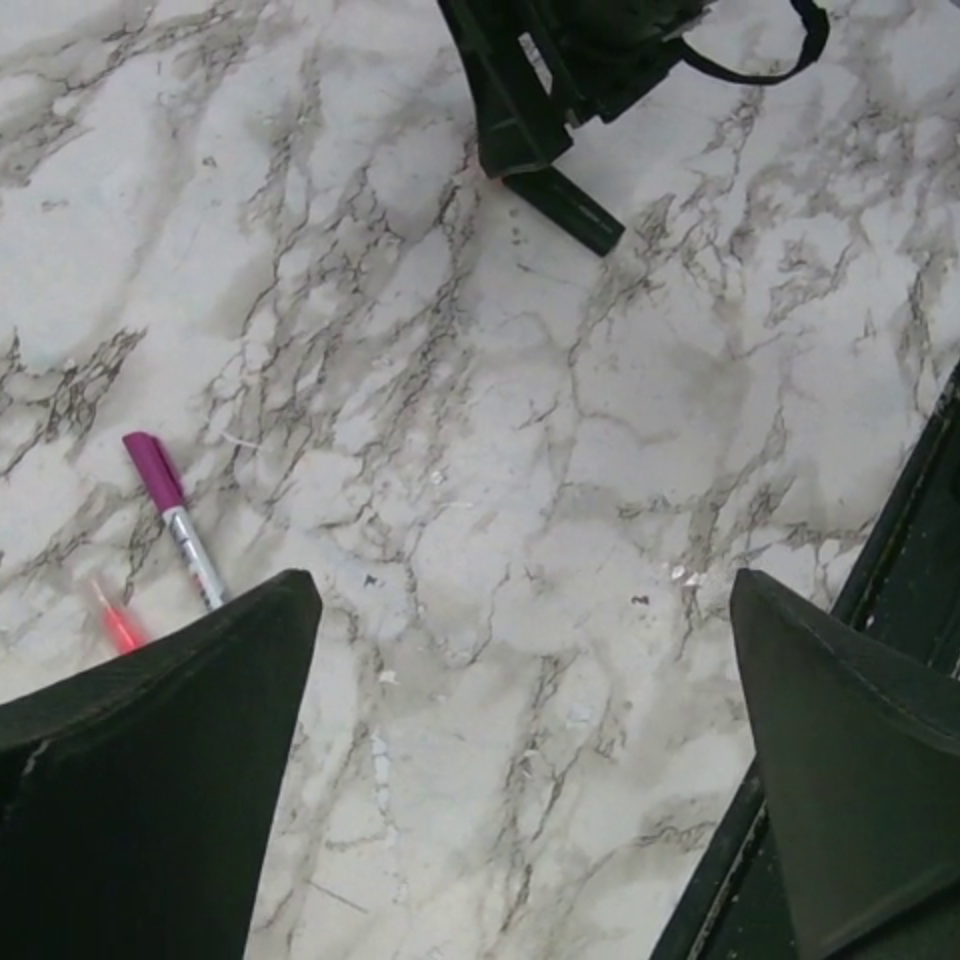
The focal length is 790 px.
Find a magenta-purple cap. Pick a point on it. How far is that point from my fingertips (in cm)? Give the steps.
Where the fingertips would meet: pixel (524, 589), depth ≈ 14.9 cm
Magenta-purple cap: pixel (161, 479), depth ≈ 36.3 cm
Forward = object depth - fingertip depth = 36.3 - 14.9 = 21.4 cm
Right of the fingertips ≈ -17.9 cm
Down from the fingertips ≈ -2.4 cm
Straight-line distance = √(forward² + right² + down²) = √(21.4² + (-17.9)² + (-2.4)²) = 28.0 cm
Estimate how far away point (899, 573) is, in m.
0.445
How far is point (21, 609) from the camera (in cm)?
34.6
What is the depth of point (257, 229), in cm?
41.6
